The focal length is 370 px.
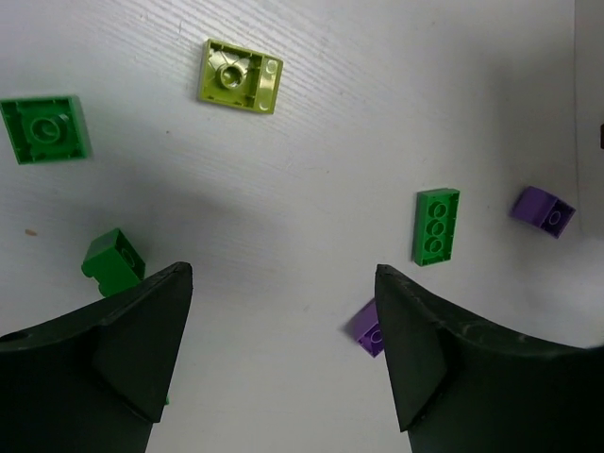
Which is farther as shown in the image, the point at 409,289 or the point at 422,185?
the point at 422,185

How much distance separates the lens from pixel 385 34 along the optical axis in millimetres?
247

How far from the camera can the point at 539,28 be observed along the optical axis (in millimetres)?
284

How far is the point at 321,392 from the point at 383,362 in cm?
6.7

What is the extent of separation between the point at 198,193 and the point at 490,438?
0.698 ft

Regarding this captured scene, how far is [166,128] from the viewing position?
0.22 meters

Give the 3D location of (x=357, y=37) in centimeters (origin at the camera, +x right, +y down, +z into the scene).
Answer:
(4.1, -12.6, 24.1)

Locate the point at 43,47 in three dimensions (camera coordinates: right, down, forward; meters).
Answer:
(-0.131, -0.095, 0.191)

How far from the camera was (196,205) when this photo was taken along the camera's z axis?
0.25 m

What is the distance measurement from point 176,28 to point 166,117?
0.05 meters

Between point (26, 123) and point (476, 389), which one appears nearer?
point (476, 389)

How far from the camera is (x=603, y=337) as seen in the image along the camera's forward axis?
0.48 m

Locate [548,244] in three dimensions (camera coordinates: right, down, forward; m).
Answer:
(0.263, 0.015, 0.380)

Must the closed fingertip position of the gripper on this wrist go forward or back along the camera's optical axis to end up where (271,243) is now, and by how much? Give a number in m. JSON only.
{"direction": "forward", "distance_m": 0.125}

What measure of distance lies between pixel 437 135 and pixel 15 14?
274 mm

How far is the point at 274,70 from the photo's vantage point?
214mm

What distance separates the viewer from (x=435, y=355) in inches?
3.30

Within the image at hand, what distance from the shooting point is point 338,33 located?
0.776 feet

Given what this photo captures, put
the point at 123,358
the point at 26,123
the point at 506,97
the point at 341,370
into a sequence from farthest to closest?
the point at 341,370 > the point at 506,97 > the point at 26,123 > the point at 123,358

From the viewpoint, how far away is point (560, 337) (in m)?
0.45

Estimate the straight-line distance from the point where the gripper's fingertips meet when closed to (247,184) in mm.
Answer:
117

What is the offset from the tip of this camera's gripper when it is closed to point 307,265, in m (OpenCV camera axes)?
(0.015, 0.011, 0.142)

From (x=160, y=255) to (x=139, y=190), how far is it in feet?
0.15

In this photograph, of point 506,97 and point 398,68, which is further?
point 506,97

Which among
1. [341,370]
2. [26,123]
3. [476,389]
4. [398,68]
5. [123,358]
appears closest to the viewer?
[476,389]

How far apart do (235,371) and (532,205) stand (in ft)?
0.98

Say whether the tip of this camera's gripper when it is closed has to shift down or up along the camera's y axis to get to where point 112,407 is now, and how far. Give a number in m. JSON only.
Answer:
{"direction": "down", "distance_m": 0.026}
